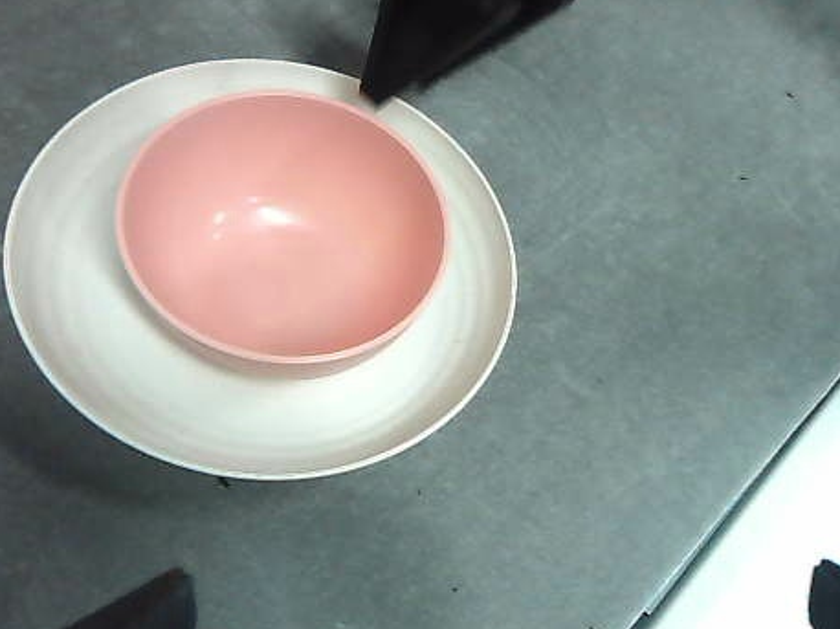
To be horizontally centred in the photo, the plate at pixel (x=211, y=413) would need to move right.
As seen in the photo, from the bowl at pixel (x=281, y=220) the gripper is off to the right.
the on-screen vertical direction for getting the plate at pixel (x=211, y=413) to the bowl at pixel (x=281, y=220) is up
